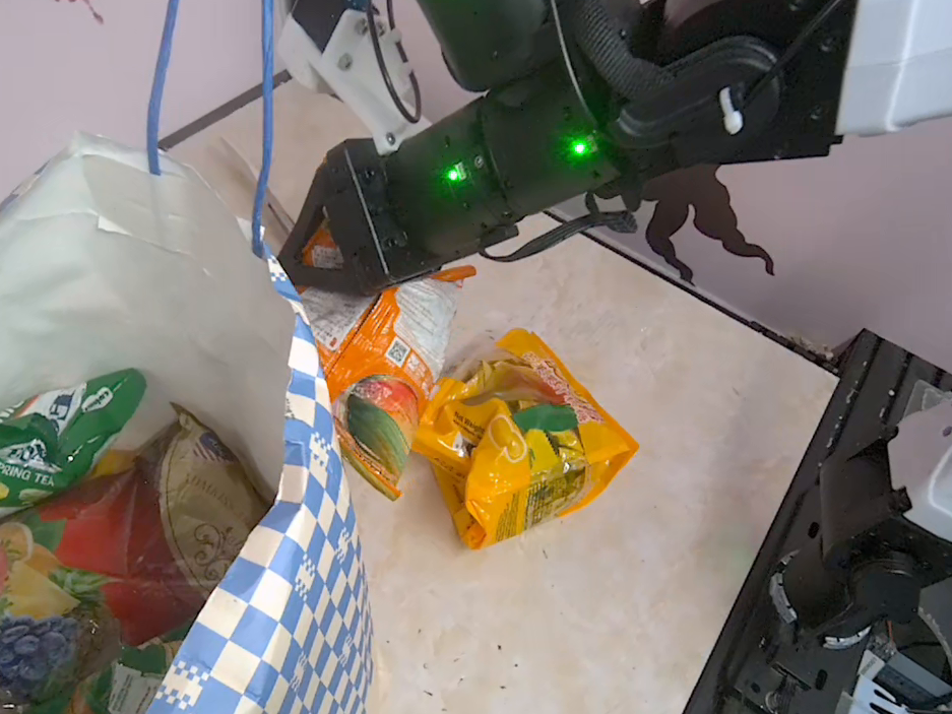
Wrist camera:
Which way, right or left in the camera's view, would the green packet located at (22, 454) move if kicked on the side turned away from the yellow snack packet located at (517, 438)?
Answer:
Right.
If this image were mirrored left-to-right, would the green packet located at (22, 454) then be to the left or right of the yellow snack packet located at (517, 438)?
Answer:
Right.
